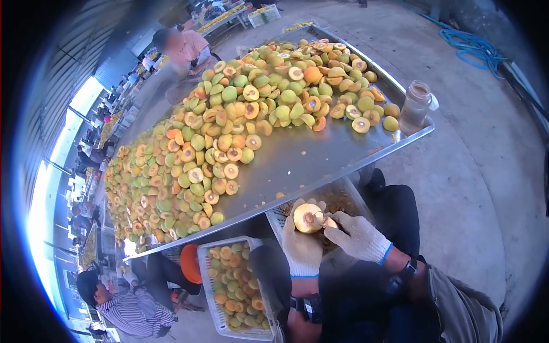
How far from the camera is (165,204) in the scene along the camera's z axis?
2.037ft

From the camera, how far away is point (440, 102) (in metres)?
0.934

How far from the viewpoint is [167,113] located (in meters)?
1.154

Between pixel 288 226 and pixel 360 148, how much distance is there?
365 mm

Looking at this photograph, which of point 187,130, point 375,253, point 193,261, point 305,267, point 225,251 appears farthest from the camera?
point 193,261

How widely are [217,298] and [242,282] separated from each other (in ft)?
0.645

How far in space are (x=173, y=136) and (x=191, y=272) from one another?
0.801m

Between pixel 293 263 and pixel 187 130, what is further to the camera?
pixel 187 130

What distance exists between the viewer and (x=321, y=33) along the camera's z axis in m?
0.879

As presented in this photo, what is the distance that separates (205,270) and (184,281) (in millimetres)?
501

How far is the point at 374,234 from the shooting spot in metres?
0.311

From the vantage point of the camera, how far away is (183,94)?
1.368 metres

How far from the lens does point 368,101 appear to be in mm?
563

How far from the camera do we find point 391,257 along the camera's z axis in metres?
0.279

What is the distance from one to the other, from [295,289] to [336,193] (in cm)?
61.3

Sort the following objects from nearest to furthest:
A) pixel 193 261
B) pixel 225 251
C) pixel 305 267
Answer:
pixel 305 267, pixel 225 251, pixel 193 261

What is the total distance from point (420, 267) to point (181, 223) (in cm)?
85.4

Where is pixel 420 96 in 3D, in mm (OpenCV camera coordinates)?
(369, -229, 363)

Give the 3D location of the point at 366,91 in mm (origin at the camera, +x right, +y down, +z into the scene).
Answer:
(292, -329, 580)

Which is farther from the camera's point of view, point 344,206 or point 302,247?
point 344,206

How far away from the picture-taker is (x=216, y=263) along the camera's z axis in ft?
2.671

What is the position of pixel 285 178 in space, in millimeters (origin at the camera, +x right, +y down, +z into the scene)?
(-20, 4, 618)

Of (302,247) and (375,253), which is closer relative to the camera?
(375,253)
